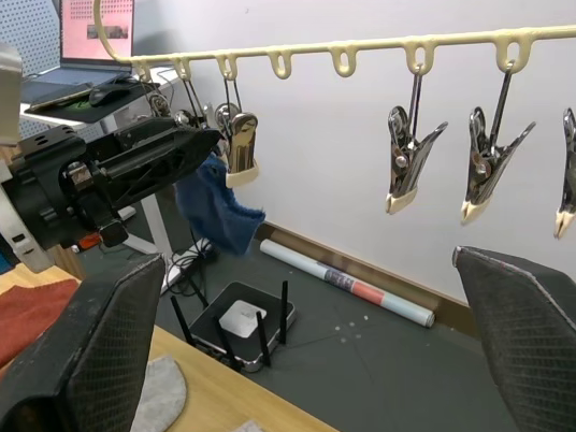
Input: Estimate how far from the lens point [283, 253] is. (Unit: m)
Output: 1.308
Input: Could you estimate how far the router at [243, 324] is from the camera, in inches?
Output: 40.9
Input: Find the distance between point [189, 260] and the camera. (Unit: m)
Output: 1.257
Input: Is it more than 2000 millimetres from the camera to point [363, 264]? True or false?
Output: false
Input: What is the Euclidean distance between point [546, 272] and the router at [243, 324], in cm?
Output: 100.6
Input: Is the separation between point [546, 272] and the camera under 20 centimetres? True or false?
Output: true
